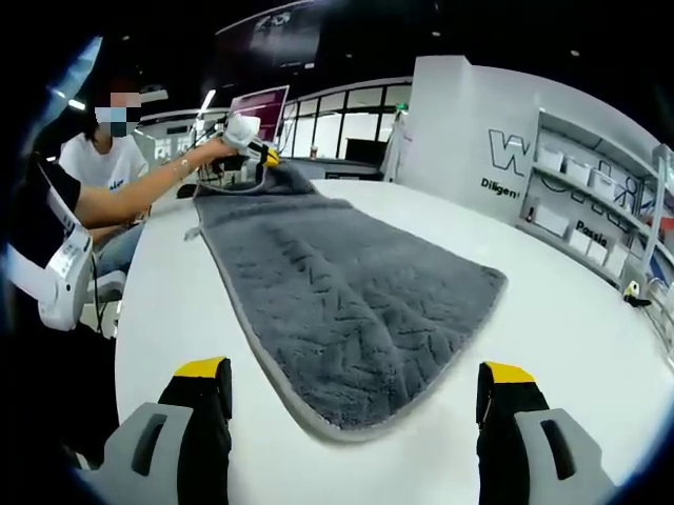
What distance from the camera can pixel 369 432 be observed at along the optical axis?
0.318ft

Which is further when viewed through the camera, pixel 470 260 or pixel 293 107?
pixel 293 107

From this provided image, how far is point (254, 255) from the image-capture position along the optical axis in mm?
252

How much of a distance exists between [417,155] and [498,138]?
1.075m

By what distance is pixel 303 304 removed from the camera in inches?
7.33

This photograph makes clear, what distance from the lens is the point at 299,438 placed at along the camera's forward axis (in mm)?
92

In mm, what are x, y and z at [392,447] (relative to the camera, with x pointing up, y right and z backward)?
(-103, 25, -91)

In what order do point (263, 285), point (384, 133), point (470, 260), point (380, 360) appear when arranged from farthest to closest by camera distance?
point (384, 133) > point (470, 260) > point (263, 285) > point (380, 360)

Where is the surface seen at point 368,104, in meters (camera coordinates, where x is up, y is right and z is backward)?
(3.007, 0.376, -3.434)

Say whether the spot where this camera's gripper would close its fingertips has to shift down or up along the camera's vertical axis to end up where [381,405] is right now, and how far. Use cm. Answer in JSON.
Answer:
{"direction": "down", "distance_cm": 2.8}

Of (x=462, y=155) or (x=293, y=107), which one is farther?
(x=293, y=107)

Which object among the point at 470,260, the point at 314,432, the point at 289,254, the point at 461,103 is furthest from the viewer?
the point at 461,103

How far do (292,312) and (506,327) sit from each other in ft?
0.731

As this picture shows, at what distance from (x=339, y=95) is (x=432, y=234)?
4909 millimetres

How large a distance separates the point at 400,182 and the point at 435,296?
108.43 inches

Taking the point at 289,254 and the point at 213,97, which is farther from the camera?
the point at 213,97

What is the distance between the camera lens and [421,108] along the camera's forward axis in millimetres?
2239

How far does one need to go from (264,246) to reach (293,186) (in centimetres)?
33.8

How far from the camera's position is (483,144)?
6.462 feet

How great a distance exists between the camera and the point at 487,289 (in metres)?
0.245

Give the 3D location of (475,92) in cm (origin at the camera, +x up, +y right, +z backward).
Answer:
(207.3, 153.8, -175.4)

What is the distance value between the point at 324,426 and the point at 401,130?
2.905m

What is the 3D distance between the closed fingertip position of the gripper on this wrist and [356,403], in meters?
0.032

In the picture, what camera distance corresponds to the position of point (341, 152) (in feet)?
13.634

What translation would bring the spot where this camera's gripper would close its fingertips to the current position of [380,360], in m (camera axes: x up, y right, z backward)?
(-0.010, 0.011, -0.012)

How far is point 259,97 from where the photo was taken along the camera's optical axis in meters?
0.632

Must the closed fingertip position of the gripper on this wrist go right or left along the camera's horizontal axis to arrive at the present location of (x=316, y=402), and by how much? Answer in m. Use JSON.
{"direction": "left", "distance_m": 0.029}
